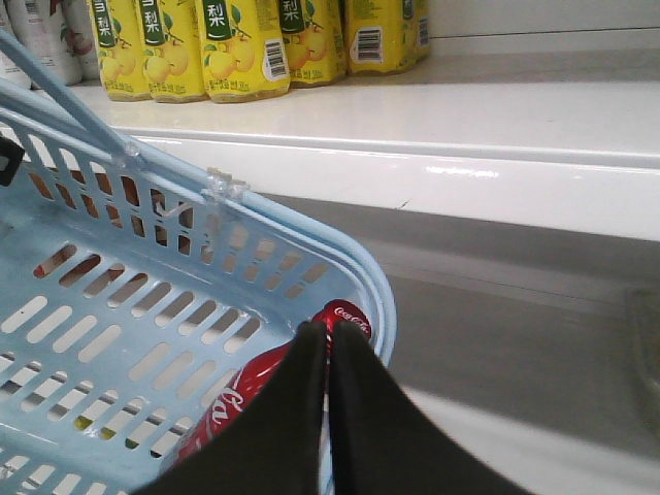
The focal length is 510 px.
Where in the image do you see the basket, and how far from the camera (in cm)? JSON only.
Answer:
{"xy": [345, 270], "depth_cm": 22.3}

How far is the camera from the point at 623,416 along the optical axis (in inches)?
17.76

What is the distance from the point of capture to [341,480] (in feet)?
0.249

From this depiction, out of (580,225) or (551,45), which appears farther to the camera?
(551,45)

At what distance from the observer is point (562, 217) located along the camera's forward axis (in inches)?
9.15

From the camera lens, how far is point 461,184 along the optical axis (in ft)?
0.823

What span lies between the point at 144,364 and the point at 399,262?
0.417m

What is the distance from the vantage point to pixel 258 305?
1.140 ft

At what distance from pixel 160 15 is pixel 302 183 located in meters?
0.214

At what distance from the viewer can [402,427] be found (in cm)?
7.4

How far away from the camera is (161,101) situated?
433 millimetres

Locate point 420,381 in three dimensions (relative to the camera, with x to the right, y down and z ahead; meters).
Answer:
(0.092, 0.155, 0.523)

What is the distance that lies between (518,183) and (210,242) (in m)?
0.161

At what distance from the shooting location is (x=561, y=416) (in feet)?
1.508

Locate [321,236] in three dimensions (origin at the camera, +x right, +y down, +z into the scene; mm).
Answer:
(-4, 3, 219)

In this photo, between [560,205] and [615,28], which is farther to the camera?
[615,28]

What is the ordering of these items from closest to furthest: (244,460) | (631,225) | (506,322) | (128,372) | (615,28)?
(244,460) → (631,225) → (128,372) → (615,28) → (506,322)

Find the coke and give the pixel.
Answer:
(239, 400)

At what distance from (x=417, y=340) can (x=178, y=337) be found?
1.024 feet
